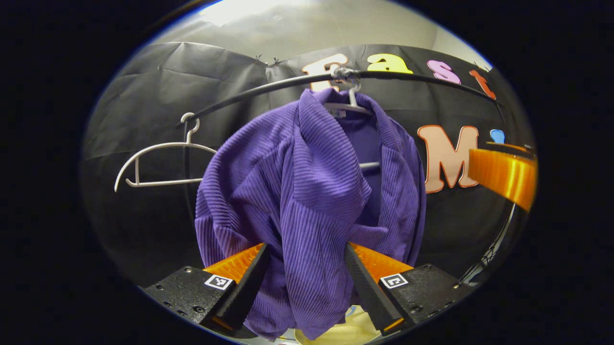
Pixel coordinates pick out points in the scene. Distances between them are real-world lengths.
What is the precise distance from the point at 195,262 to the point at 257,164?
607 mm

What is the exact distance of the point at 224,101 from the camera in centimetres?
23.1

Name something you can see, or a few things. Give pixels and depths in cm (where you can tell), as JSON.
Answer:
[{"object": "spare hanger", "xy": [163, 145]}, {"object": "purple shirt", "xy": [307, 191], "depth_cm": 11.7}, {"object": "white hanger", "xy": [352, 103]}, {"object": "hem", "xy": [313, 329]}, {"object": "black rail", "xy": [268, 88], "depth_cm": 21.5}]

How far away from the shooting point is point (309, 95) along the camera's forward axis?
5.17 inches

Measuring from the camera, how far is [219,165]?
11.6 centimetres

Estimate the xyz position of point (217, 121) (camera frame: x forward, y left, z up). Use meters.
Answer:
(0.495, 0.354, 0.244)

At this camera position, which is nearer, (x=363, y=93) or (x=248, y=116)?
(x=363, y=93)

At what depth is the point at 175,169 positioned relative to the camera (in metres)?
0.354

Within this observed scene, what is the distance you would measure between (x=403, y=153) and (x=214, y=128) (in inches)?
23.73

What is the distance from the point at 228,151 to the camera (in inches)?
4.64

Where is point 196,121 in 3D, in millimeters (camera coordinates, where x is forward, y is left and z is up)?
(279, 268, 152)

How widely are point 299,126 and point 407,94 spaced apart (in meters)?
0.622

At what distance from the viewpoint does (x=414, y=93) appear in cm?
42.8

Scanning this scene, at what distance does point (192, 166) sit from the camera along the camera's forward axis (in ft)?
1.349

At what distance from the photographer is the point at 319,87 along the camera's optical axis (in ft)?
2.079

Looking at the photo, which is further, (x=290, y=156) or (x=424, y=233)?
(x=424, y=233)

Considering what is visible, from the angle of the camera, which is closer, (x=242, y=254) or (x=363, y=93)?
(x=242, y=254)

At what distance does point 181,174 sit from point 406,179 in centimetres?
57.0
